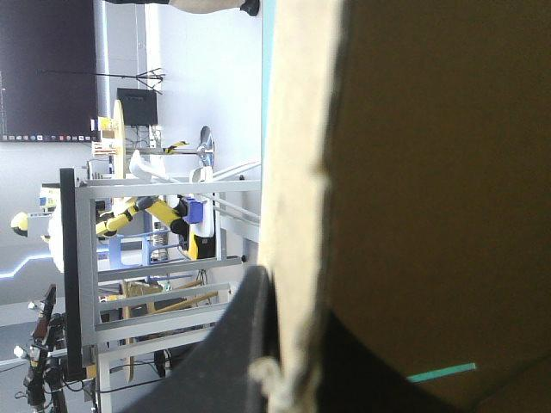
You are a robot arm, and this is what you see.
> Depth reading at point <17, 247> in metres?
4.50 m
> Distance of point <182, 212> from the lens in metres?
3.49 m
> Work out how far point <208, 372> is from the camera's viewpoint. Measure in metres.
0.07 m
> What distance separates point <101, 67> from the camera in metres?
4.98 m
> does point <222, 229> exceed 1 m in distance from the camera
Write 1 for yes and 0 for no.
1
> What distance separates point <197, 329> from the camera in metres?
2.07 m
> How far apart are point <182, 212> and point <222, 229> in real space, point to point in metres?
0.58 m
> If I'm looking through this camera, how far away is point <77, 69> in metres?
4.86 m
